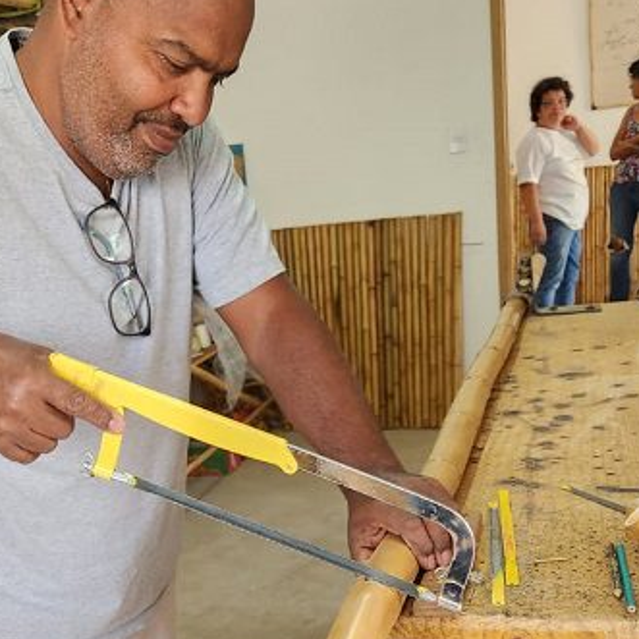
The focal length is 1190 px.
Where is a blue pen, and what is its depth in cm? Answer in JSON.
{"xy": [626, 578], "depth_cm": 102.9}
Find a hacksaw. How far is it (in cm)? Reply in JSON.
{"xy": [267, 454], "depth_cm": 103.6}
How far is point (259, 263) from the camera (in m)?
1.49
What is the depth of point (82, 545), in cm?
131.4
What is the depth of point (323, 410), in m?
1.42
